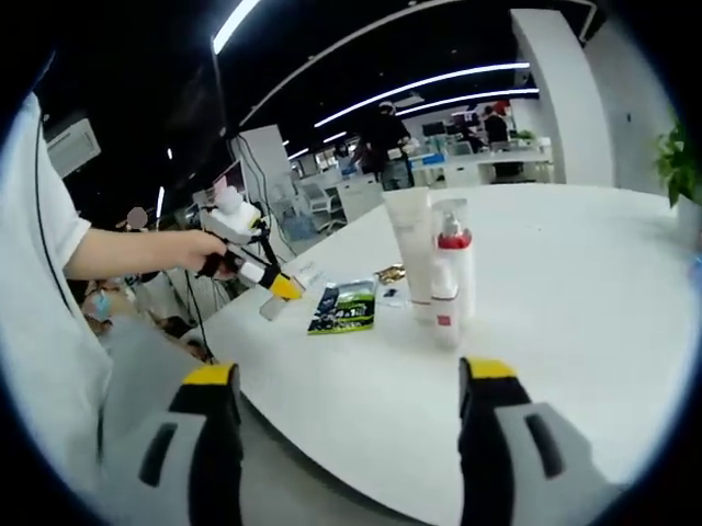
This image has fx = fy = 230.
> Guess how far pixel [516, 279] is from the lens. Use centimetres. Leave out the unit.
31.0
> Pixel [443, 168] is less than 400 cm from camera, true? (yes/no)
yes
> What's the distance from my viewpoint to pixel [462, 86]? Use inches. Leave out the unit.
140.3
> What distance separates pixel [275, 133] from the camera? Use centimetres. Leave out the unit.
424.0
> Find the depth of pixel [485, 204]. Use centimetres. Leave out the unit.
68.1
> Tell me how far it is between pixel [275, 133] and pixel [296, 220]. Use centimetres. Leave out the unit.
232.3
